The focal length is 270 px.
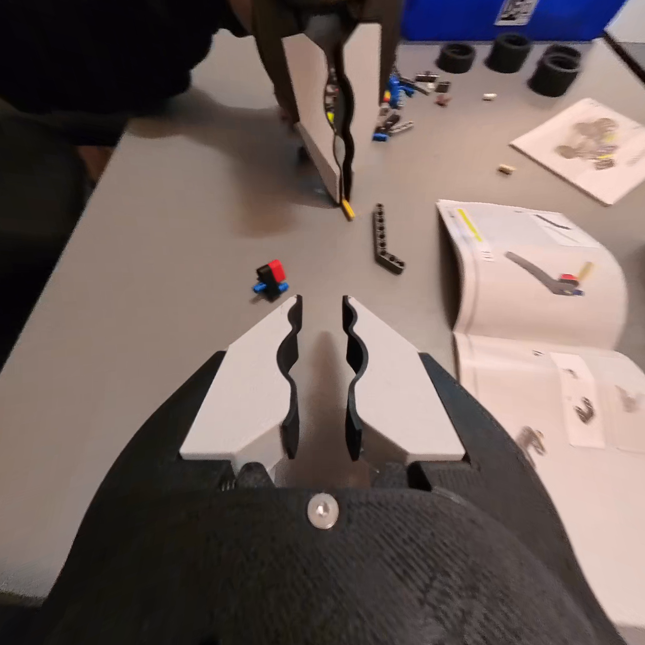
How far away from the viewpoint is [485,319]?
0.18 meters

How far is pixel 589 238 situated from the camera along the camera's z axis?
198 mm

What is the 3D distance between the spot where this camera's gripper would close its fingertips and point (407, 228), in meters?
0.12

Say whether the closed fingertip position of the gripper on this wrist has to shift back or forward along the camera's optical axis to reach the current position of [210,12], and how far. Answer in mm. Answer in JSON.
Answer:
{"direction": "forward", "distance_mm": 57}

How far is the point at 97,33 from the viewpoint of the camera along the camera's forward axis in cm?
21.0

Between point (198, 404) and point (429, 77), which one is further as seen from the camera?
point (429, 77)

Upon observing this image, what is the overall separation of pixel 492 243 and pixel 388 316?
9.0cm

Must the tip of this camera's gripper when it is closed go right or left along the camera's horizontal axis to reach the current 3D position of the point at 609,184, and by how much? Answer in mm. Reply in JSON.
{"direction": "right", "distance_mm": 262}

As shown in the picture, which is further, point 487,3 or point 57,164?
point 487,3

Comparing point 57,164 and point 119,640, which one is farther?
point 57,164

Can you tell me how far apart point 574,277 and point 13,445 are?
34.7 centimetres

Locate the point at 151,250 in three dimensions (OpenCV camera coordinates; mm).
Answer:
(-130, -55, 206)

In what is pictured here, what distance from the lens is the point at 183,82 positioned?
259 millimetres

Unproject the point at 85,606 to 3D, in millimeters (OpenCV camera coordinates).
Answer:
(-34, 41, 39)

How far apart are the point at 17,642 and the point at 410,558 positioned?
0.623 ft

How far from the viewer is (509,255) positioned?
0.18 m

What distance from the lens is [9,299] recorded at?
0.20m

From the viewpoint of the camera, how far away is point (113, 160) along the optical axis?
0.25 m

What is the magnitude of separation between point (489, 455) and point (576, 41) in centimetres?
60.1

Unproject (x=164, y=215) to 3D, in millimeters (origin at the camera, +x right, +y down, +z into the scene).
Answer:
(-129, -87, 220)

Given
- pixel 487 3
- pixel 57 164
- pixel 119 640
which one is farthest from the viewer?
pixel 487 3

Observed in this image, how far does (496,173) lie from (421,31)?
25.9cm

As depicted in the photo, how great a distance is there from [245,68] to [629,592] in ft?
1.72

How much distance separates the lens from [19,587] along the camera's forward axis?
0.405ft

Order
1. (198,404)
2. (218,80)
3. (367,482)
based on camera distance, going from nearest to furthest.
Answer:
(198,404) < (367,482) < (218,80)

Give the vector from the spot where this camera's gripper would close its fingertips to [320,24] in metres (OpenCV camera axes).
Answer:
(-0.001, -0.176, 0.020)

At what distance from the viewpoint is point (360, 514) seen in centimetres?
4.9
